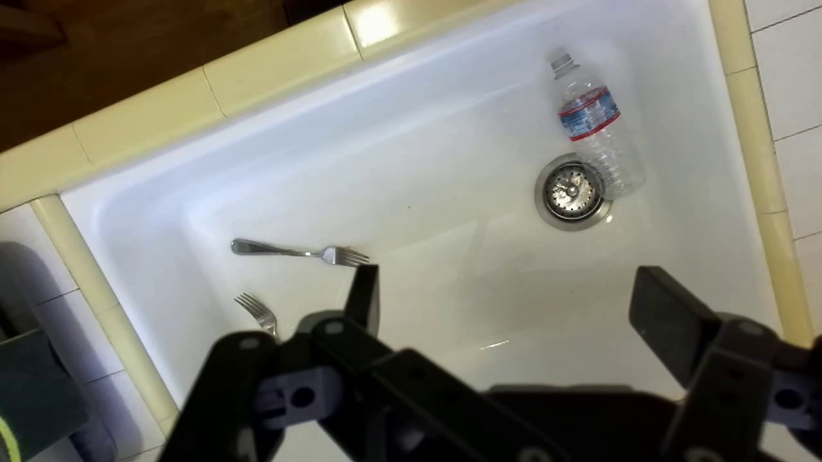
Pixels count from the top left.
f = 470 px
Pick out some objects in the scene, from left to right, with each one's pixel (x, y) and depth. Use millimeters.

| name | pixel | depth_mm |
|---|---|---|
| metal fork | [266, 318] | 733 |
| metal fork | [334, 255] | 701 |
| white sink | [426, 161] | 669 |
| metal sink strainer | [568, 197] | 672 |
| clear plastic bottle | [590, 116] | 589 |

